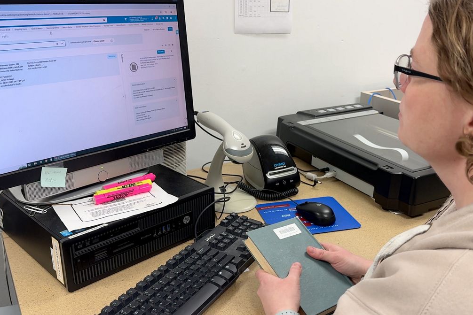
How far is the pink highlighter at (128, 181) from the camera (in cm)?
101.0
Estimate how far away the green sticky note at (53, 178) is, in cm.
89.7
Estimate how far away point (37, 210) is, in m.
0.890
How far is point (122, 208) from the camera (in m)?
0.904
